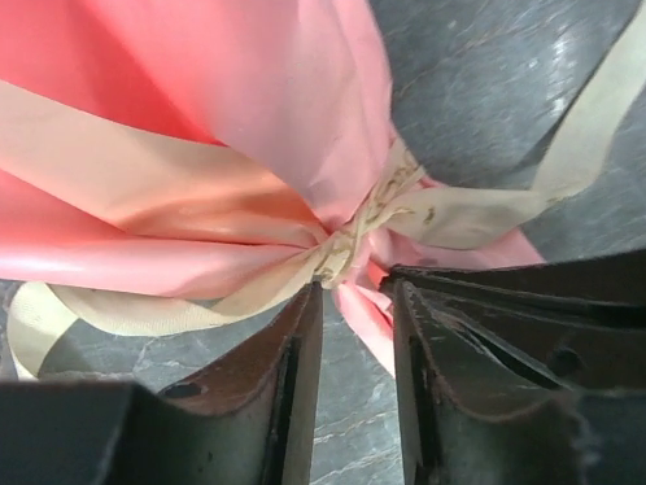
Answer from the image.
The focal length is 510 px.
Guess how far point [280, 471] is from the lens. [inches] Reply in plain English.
Point [280, 471] lies at roughly 3.0 inches from the camera.

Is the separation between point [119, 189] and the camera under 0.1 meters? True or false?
false

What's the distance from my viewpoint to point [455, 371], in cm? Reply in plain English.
Along the camera's viewing axis, point [455, 371] is 8.4 centimeters out.

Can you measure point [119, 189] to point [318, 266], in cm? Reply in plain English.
The 3D distance between point [119, 189] and point [318, 266] comes to 6.6 centimeters.

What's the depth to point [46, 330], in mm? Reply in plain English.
Seen from the camera, point [46, 330] lies at a depth of 214 millimeters.

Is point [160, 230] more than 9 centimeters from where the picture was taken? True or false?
true

